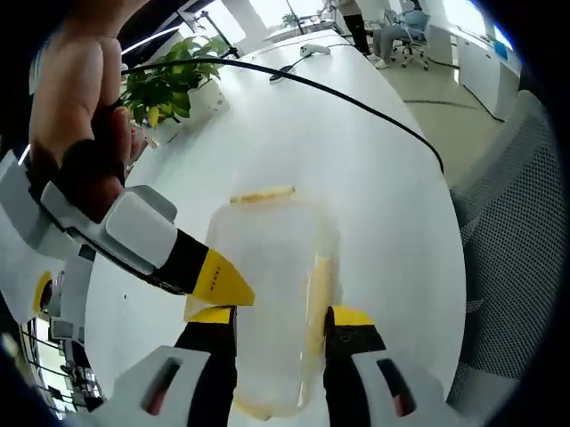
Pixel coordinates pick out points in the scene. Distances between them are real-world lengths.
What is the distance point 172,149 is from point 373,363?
72.4 centimetres

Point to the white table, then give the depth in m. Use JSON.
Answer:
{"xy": [356, 169], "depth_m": 0.223}

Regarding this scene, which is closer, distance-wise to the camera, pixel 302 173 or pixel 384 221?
pixel 384 221

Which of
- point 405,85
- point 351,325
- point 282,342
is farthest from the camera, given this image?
point 405,85

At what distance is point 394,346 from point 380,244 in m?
0.105

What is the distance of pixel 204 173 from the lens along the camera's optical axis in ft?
1.187

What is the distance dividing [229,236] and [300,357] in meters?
0.180

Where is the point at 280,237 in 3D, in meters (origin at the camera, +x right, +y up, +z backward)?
(-0.002, -0.021, -0.222)

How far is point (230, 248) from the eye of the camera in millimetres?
245

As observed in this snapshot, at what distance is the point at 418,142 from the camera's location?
0.201 m

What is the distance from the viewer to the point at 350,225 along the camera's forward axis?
0.640 ft

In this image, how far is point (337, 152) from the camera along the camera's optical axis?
246 mm

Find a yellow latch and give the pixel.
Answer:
(261,195)

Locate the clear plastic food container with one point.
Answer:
(268, 294)

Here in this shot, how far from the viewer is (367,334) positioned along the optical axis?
0.071 metres

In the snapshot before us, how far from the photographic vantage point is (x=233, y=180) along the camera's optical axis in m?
0.308

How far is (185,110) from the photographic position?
430 millimetres

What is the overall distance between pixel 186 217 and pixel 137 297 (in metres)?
0.217

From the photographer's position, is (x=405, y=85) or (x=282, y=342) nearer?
(x=282, y=342)

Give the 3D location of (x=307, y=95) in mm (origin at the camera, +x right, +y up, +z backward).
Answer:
(58, 280, -354)
